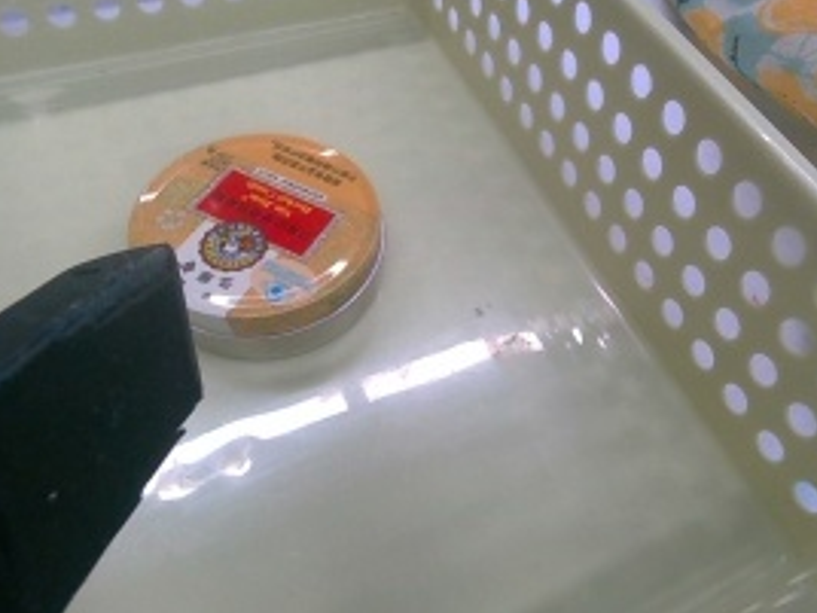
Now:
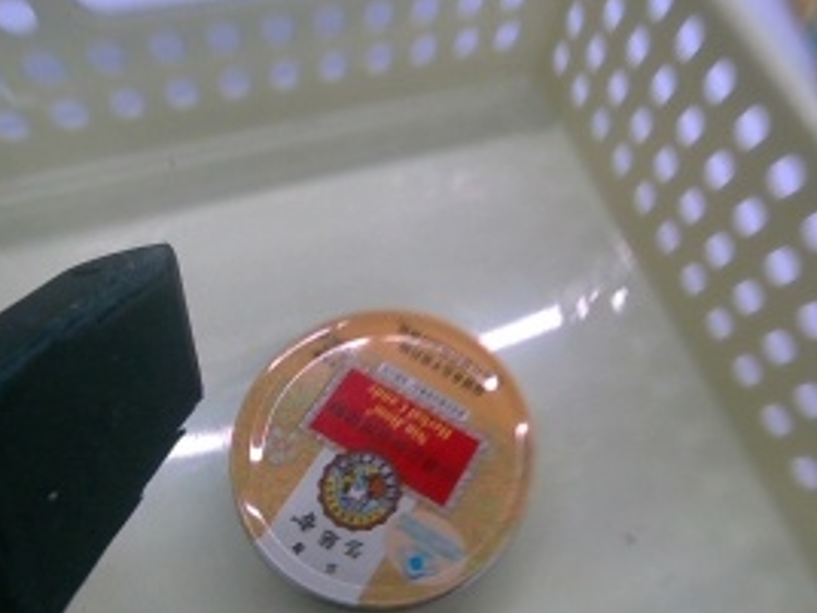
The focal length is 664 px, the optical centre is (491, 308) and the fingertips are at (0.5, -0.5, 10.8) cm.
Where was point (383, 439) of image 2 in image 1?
[255, 214]
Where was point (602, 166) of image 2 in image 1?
[470, 67]
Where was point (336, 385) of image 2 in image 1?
[219, 182]
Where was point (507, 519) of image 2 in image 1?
[352, 263]
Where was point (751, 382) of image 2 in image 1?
[572, 182]
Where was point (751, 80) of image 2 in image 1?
out of view
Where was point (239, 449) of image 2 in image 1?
[136, 221]
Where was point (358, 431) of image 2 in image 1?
[234, 210]
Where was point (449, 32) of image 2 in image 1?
out of view
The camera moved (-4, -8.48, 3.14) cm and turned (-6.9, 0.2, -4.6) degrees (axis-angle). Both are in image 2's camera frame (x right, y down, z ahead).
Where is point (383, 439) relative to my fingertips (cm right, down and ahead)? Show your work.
Same point in image 1: (255, 214)
Lens distortion: small
Corrected for the turn = (255, 214) rotated by (6.9, -0.2, 4.6) degrees = (258, 111)
Shift in y = 111 - 439 = -328 px
Pixels from centre = 111 - 308 = -197 px
Depth = (focal length · move down - pixels from centre · move ahead) / shift = (664 · (-8.48) - (-197) · 3.14) / (-328) = (-5630.72 - (-618.58)) / (-328) = -5012.14 / (-328) = 15.3 cm
Right of the camera = (x - centre x) · depth / focal length = (383 - 491) · 15.3 / 664 = -2.5 cm
Down from the camera = (y - centre y) · depth / focal length = (439 - 308) · 15.3 / 664 = 3.0 cm
From the fingertips = (right, down, depth) - fingertips = (-2.5, 3.0, 15.3) - (0.5, -0.5, 10.8) = (-3.0, 3.5, 4.5) cm
If I closed now, would that point be between the fingertips? no
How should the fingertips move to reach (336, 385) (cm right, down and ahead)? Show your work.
Same point in image 1: (219, 182)
Lens distortion: small
Corrected for the turn = (219, 182) rotated by (6.9, -0.2, 4.6) degrees = (222, 74)
Shift in y = 74 - 385 = -311 px
Pixels from centre = 74 - 308 = -234 px
Depth = (focal length · move down - pixels from centre · move ahead) / shift = (664 · (-8.48) - (-234) · 3.14) / (-311) = (-5630.72 - (-734.76)) / (-311) = -4895.96 / (-311) = 15.7 cm
Right of the camera = (x - centre x) · depth / focal length = (336 - 491) · 15.7 / 664 = -3.7 cm
Down from the camera = (y - centre y) · depth / focal length = (385 - 308) · 15.7 / 664 = 1.8 cm
From the fingertips = (right, down, depth) - fingertips = (-3.7, 1.8, 15.7) - (0.5, -0.5, 10.8) = (-4.2, 2.3, 4.9) cm
If I closed now, would that point be between the fingertips? no
